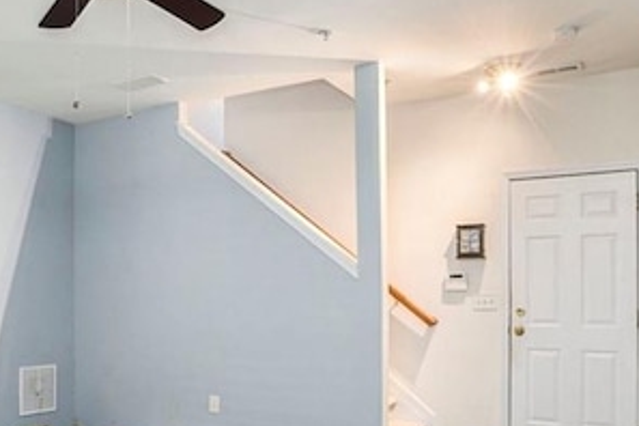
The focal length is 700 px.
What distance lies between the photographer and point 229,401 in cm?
478

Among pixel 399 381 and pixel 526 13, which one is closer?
pixel 526 13

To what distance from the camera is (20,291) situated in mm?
5049

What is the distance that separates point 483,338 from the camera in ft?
16.5

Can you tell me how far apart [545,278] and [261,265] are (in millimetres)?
1886

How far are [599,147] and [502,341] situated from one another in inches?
54.6

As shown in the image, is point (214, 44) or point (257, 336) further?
point (257, 336)

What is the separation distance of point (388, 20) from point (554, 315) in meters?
2.30

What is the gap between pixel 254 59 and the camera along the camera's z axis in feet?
14.2

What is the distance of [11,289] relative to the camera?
16.3 feet

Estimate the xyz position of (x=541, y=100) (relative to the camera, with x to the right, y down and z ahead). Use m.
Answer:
(1.43, -0.72, 5.01)

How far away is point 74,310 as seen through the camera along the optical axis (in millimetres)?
5526

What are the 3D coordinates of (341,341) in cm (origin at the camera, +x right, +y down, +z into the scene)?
(13, 81, 443)

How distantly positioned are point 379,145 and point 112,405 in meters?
2.87

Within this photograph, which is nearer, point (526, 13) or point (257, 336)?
point (526, 13)

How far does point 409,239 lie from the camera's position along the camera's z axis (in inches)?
208

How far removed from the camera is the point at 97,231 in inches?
217

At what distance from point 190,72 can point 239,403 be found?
2.23m

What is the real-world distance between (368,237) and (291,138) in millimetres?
1580

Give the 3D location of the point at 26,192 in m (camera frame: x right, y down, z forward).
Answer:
(-2.25, -0.16, 5.21)

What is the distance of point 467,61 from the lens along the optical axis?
14.8 feet
